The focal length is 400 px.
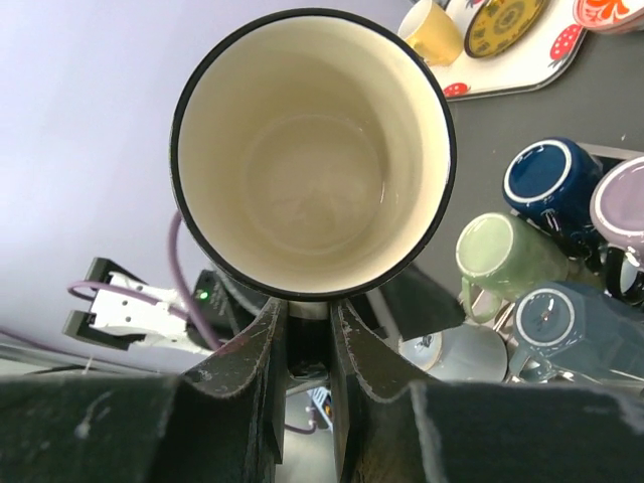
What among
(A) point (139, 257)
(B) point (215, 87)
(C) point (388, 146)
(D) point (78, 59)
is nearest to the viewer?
(B) point (215, 87)

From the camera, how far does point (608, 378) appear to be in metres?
0.302

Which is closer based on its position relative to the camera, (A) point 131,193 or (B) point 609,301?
(B) point 609,301

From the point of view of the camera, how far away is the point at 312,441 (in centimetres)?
68.3

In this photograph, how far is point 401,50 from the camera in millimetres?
118

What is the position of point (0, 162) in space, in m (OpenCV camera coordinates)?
(-0.545, -0.140, 0.661)

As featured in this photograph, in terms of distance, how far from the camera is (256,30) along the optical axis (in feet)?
0.373

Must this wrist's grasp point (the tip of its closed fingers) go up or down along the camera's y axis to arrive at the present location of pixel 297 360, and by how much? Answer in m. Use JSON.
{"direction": "down", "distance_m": 0.021}

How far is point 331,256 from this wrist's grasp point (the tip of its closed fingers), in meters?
0.020

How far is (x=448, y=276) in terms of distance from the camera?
22.16 inches

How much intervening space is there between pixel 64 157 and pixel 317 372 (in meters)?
0.746

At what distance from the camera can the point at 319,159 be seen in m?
0.157

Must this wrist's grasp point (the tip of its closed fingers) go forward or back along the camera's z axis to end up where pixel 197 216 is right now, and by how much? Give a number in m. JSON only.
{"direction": "back", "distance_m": 0.026}

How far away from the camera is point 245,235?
0.148 m

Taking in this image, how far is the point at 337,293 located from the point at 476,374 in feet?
1.206

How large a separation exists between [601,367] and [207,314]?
30.6 cm

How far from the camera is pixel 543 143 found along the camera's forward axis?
401 mm

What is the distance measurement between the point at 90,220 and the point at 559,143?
2.498 ft

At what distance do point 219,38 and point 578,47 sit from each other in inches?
23.71

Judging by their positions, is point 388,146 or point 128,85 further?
point 128,85

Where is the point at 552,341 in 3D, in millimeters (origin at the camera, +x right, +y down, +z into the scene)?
(176, 74, 297)

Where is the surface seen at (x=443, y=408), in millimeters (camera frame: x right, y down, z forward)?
(10, 14, 33)

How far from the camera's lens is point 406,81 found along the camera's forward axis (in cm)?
12.5

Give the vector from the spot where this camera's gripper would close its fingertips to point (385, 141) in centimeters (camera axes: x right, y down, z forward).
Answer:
(2.8, -5.9, 0.0)

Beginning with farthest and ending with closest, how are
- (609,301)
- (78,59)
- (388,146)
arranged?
(78,59)
(609,301)
(388,146)

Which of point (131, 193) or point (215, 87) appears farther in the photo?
point (131, 193)

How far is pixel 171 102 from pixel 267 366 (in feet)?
2.534
